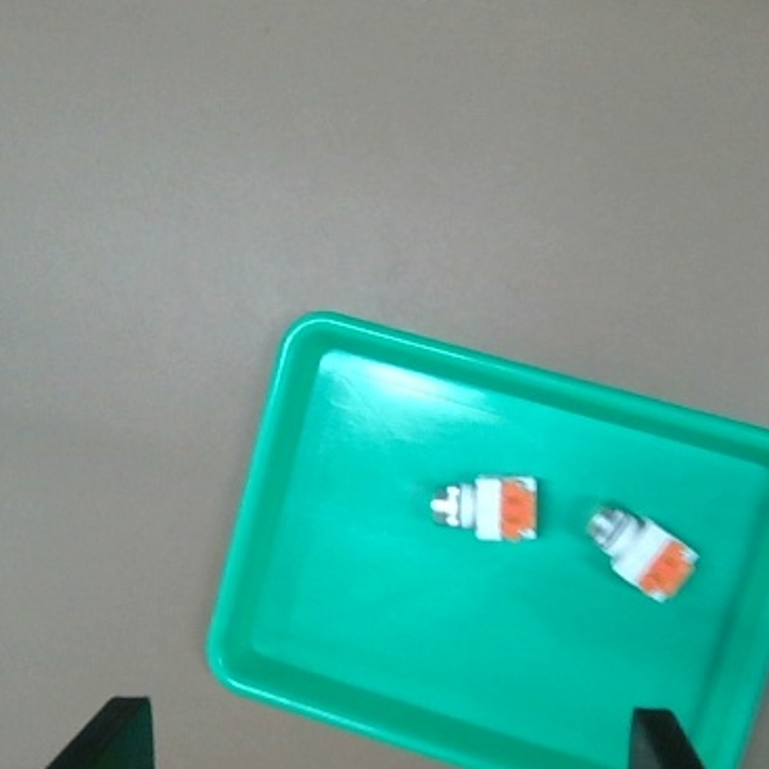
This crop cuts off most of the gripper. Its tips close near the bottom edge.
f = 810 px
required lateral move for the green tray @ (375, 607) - Left.
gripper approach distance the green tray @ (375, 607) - 36.1 centimetres.
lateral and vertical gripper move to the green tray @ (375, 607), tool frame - Left: 3.5 centimetres, down: 7.4 centimetres.
